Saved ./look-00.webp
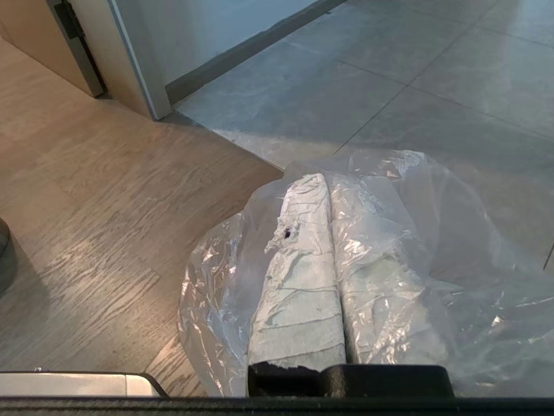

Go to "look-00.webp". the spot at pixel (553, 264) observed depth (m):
0.848
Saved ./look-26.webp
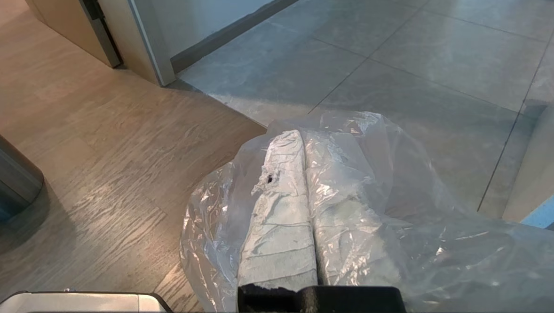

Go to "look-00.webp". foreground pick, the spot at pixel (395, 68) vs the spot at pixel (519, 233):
spot at pixel (519, 233)
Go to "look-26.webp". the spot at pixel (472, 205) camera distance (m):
0.880
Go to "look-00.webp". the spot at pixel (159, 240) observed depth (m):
0.964
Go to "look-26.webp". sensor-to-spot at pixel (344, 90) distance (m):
1.229
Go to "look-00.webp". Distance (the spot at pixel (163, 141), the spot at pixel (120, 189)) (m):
0.222
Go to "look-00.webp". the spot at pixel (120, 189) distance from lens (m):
1.086
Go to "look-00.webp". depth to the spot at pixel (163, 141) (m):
1.214
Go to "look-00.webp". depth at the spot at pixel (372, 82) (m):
1.374
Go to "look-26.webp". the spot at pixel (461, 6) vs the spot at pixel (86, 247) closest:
spot at pixel (86, 247)
